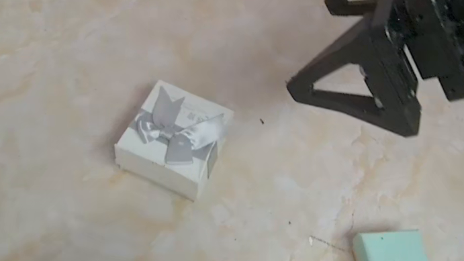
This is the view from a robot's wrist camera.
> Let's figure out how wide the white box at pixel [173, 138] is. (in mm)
My estimate is 75 mm.
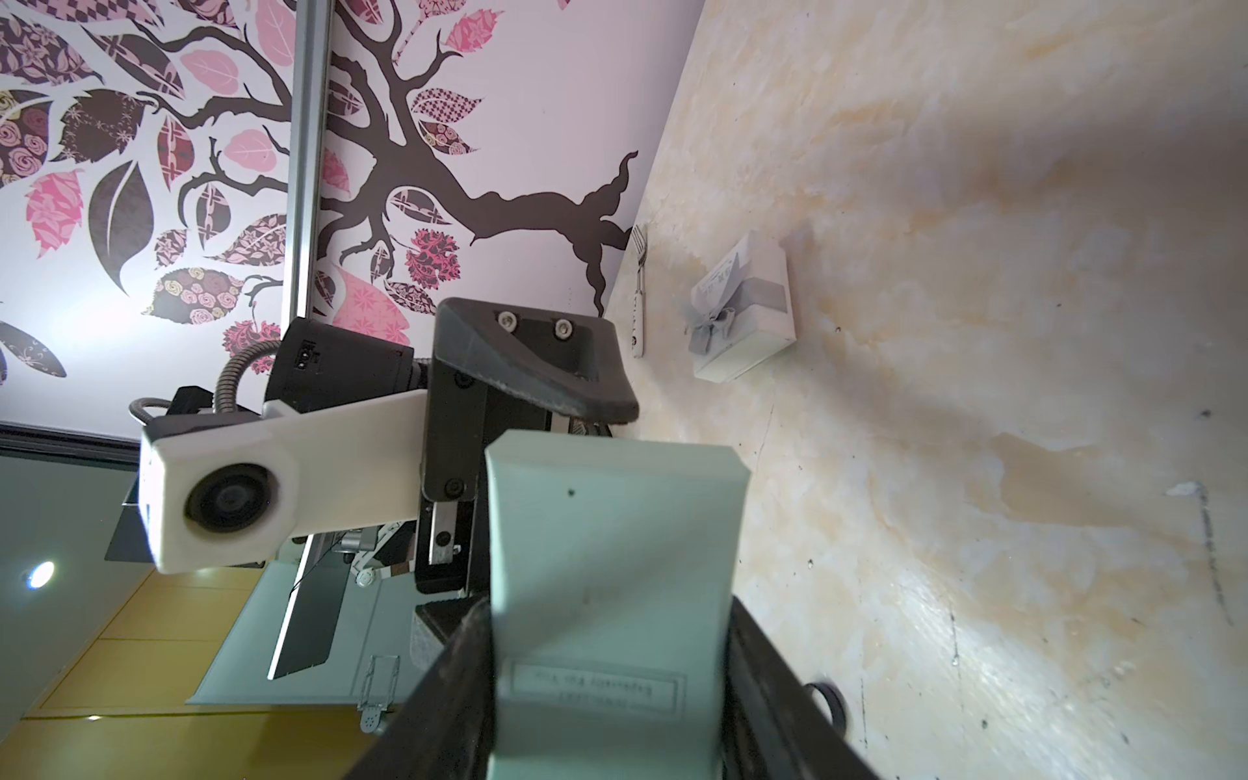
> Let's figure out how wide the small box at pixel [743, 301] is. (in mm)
My estimate is 66 mm.
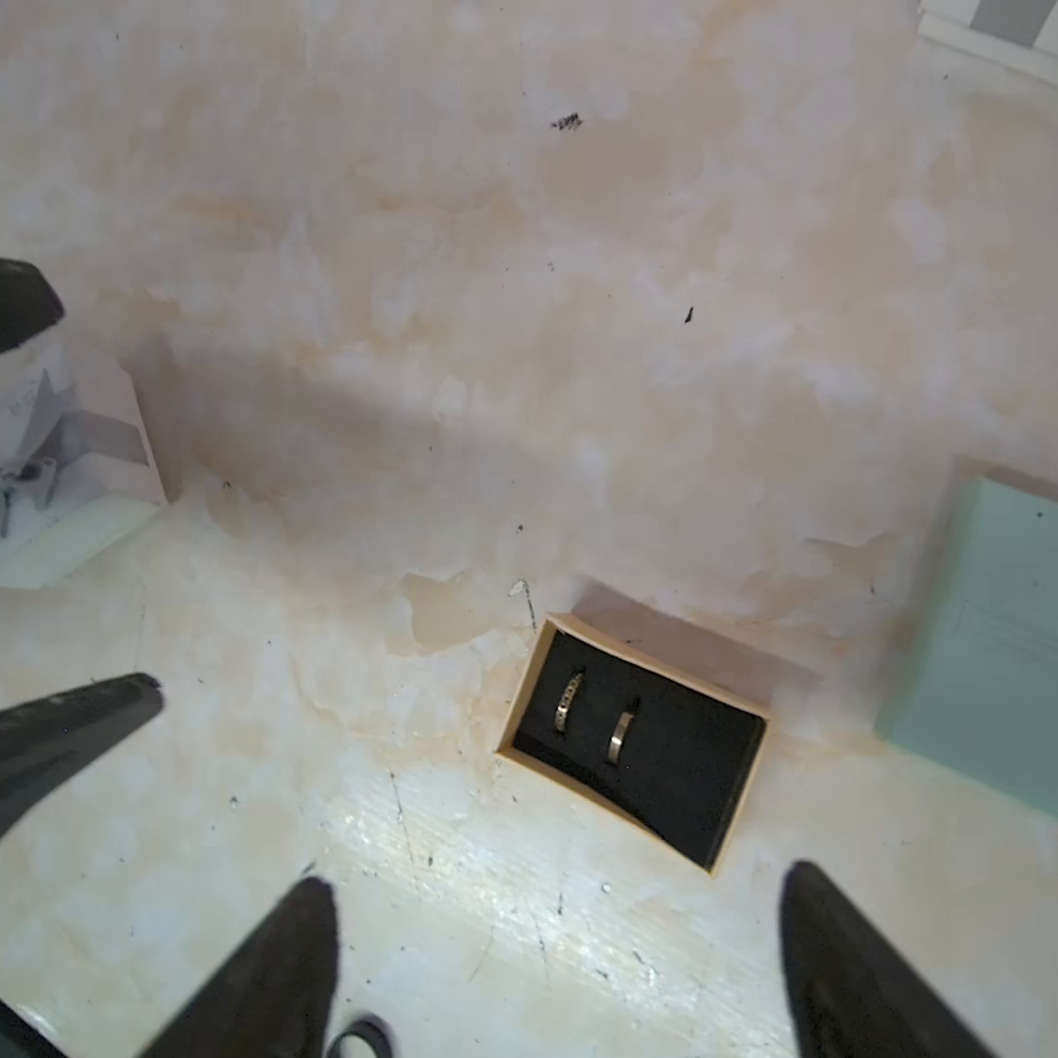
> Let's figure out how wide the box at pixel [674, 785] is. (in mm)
My estimate is 49 mm.
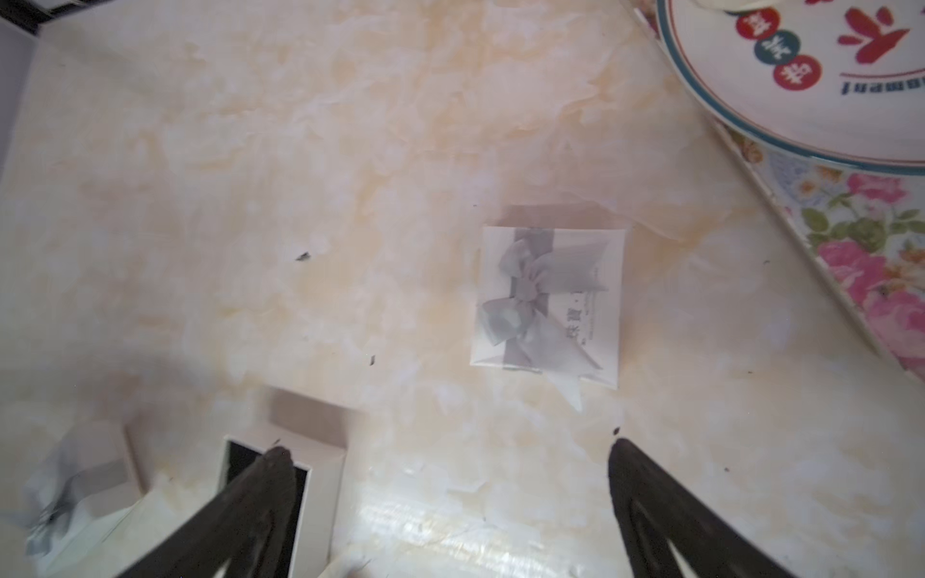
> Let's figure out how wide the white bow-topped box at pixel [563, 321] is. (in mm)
My estimate is 72 mm.
